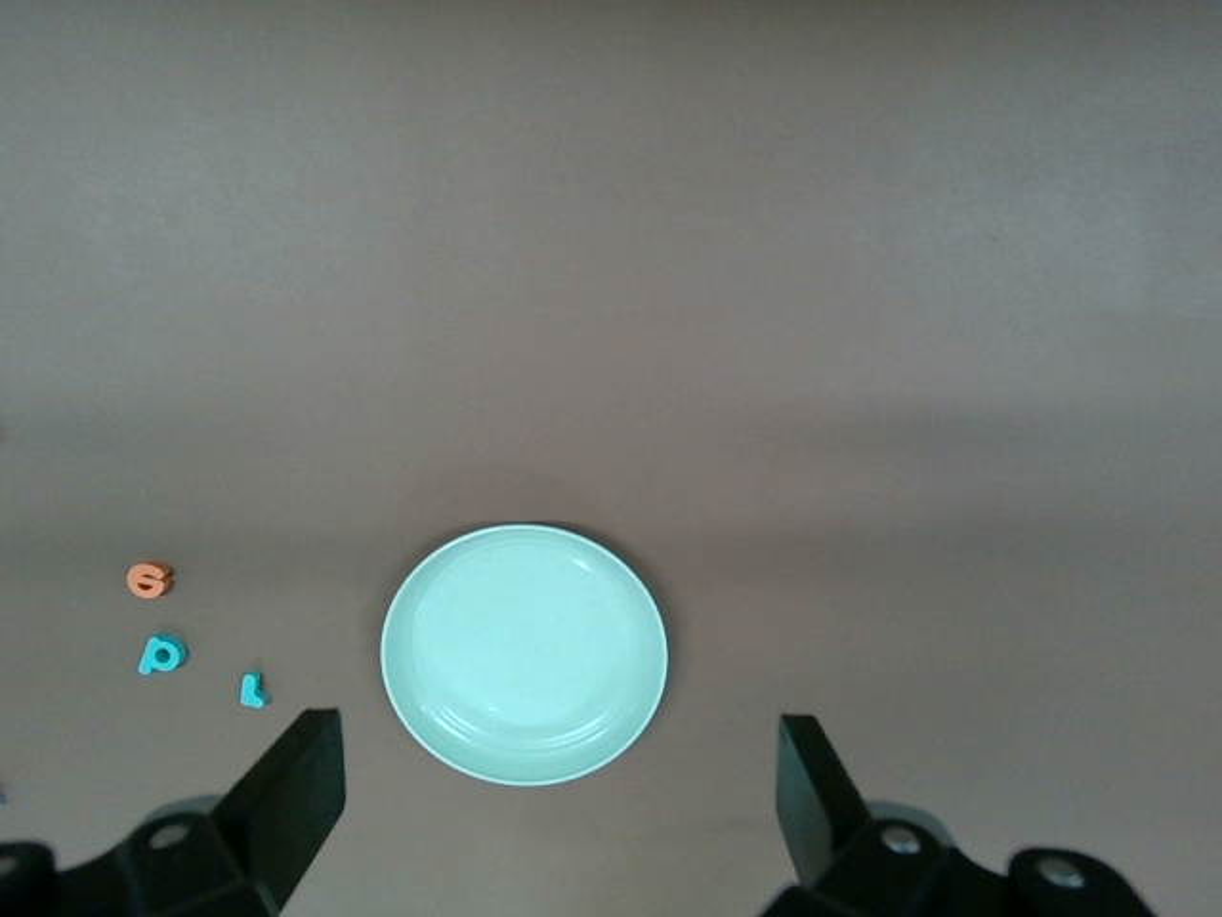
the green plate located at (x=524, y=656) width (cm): 20
